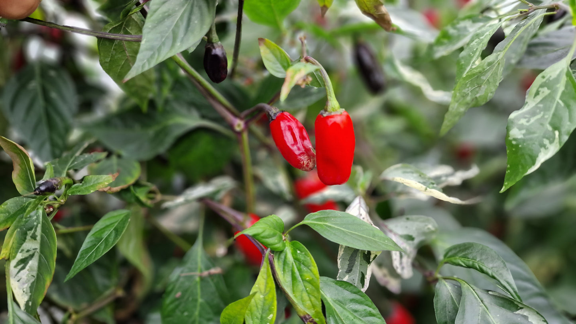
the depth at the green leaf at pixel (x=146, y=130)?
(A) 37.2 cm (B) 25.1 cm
B
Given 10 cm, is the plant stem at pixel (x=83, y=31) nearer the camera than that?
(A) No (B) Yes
A
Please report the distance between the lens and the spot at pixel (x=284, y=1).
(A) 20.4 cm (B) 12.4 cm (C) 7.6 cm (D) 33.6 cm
A
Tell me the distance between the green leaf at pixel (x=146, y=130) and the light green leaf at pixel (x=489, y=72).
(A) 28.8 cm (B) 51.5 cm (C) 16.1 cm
C
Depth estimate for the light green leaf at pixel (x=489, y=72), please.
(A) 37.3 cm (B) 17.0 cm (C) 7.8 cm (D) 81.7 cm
B
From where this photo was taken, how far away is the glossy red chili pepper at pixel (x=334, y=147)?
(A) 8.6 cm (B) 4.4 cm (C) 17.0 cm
C
